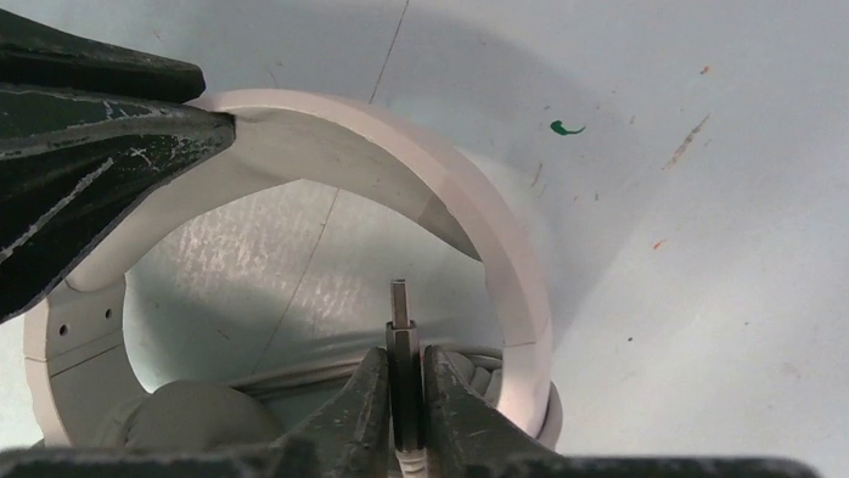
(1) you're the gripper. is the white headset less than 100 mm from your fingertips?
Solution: Yes.
